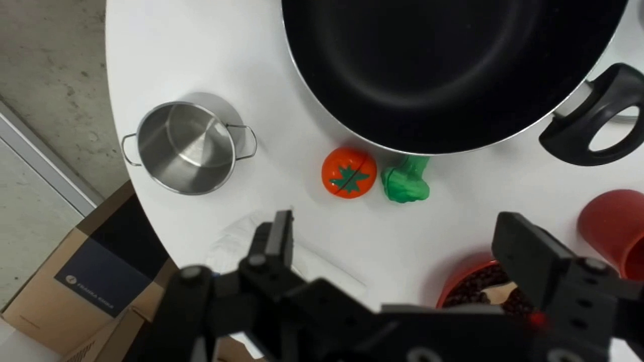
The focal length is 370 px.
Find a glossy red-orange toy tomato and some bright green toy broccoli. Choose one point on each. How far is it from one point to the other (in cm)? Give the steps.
Glossy red-orange toy tomato: at (349, 170), depth ≈ 37.9 cm
Bright green toy broccoli: at (405, 186), depth ≈ 38.1 cm
Difference in the image plane ≈ 6.0 cm
Depth difference = 38.1 - 37.9 = 0.2 cm
Straight-line distance = √(difference in the image plane² + depth difference²) = √(6.0² + 0.2²) = 6.0 cm
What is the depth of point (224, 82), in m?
0.394
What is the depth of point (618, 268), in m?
0.384
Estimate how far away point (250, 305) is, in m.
0.113
